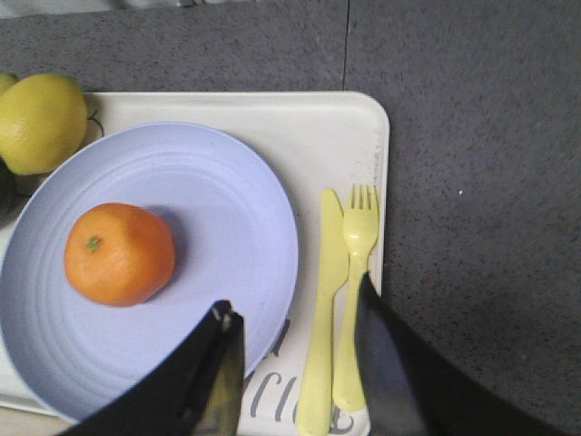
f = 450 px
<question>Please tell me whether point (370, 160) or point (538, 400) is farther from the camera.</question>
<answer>Point (370, 160)</answer>
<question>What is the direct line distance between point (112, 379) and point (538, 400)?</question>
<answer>Approximately 27.6cm</answer>
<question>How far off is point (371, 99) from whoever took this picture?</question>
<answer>Approximately 34.7cm</answer>
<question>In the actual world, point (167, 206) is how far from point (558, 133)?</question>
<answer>Approximately 29.7cm</answer>
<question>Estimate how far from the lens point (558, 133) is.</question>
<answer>Approximately 32.5cm</answer>
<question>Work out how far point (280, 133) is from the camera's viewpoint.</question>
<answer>Approximately 36.0cm</answer>
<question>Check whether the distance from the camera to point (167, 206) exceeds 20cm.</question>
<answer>Yep</answer>
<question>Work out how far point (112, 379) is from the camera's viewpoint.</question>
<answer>Approximately 31.3cm</answer>
